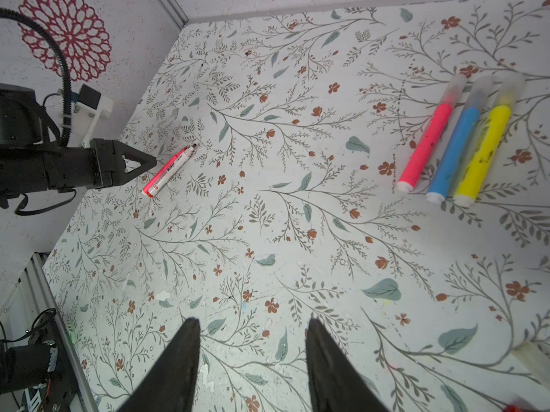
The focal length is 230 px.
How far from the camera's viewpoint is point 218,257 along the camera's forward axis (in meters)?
0.33

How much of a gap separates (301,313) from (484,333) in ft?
0.50

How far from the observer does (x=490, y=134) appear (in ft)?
0.78

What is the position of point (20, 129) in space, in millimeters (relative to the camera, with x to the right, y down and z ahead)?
(-300, -84, 240)

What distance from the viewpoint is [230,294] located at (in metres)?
0.30

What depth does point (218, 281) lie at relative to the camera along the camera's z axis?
318 millimetres

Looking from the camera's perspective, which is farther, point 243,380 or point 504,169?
point 243,380

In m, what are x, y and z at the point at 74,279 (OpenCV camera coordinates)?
(-0.429, 0.147, 0.454)

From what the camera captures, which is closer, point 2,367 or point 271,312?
point 271,312

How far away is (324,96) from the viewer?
34.2 centimetres

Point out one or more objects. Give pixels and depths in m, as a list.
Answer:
- pink pen (425, 142): 0.256 m

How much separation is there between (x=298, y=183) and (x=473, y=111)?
19.0cm

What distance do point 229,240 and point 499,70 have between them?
35.8 centimetres

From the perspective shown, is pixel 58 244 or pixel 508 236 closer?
pixel 508 236

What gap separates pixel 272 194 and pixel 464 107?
0.749ft

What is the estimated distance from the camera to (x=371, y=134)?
297mm

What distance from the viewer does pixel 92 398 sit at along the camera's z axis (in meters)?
0.34

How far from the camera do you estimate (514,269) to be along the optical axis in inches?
8.40
